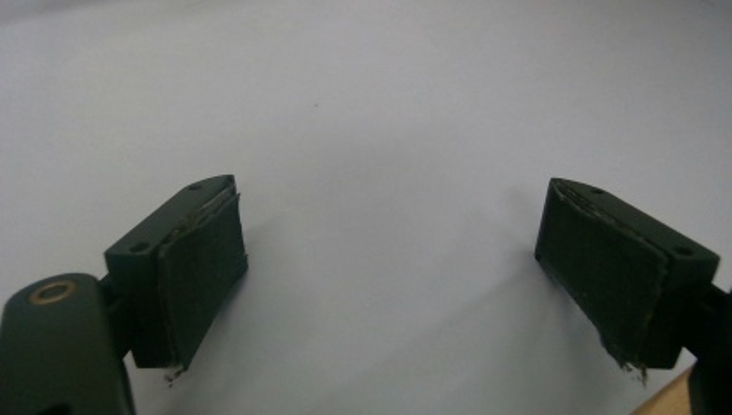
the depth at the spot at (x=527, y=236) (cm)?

Estimated at 10.7 centimeters.

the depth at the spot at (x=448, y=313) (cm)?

The camera is 9.4 centimeters from the spot at (x=448, y=313).

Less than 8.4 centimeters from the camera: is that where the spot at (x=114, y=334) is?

Yes

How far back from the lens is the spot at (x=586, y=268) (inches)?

Around 2.8 inches.

